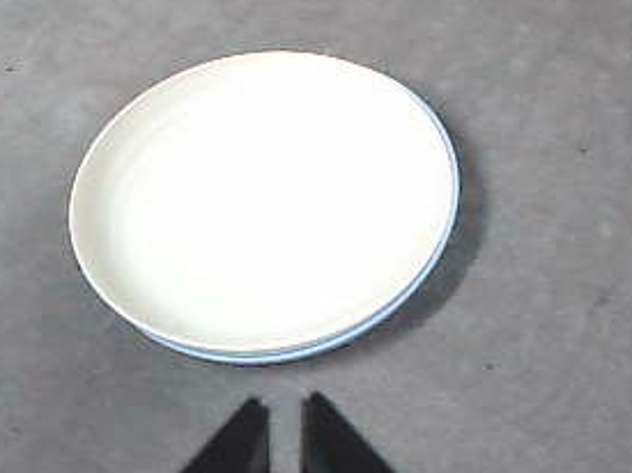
the white plate at [265, 203] measured width ... 8.3 inches.
the white plate at [265, 203] distance to camera ... 22.2 inches.
